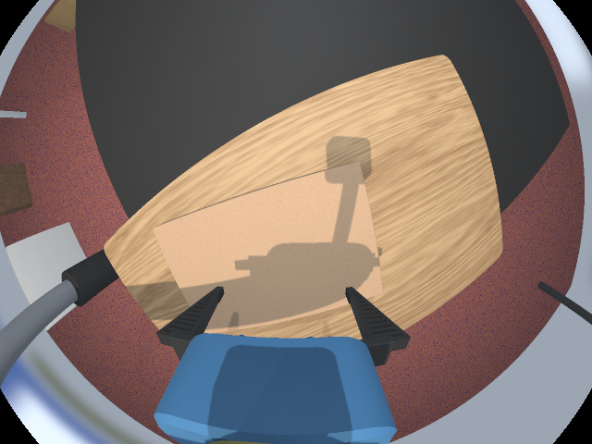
- the spot at pixel (350, 247) distance from viewpoint: 229 mm.
- lens-to-spot at pixel (293, 10) distance: 186 mm.
- the box at (277, 250) camera distance: 228 mm.
- depth of the spot at pixel (210, 173): 239 mm.
- depth at the spot at pixel (434, 102): 220 mm.
- depth at the spot at pixel (198, 148): 231 mm.
